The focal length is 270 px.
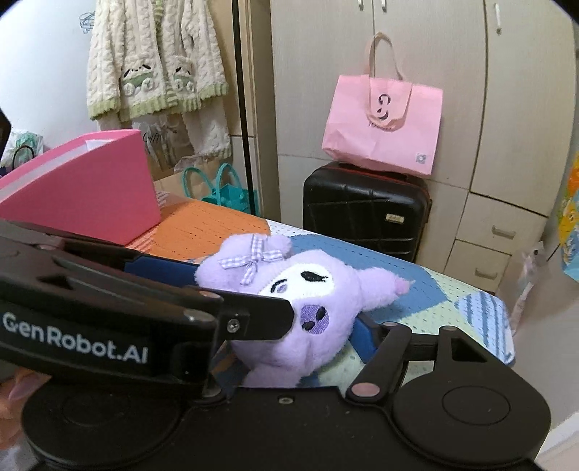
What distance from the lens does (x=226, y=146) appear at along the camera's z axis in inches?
45.11

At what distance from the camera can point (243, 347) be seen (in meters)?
0.116

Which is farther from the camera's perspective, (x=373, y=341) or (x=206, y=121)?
(x=206, y=121)

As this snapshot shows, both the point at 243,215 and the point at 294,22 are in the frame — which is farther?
the point at 294,22

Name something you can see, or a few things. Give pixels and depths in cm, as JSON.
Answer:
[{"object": "pink box", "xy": [91, 188], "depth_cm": 19.7}]

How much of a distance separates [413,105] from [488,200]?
1.316 feet

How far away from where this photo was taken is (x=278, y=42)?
70.4 cm

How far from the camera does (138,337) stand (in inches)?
1.97

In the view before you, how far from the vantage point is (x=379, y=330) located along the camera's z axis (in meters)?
0.101

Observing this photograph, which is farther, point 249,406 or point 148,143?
point 148,143

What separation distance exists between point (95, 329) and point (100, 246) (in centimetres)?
9.9

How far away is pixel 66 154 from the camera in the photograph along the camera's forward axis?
28.9cm

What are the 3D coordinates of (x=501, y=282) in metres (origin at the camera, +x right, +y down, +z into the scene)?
(0.816, 0.113, 0.769)

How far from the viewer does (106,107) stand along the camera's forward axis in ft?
2.095

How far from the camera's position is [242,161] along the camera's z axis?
120.2 centimetres

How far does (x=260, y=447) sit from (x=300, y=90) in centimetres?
93.7

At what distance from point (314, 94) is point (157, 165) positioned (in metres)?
0.972

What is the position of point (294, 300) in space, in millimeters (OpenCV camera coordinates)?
(4, 20, 113)
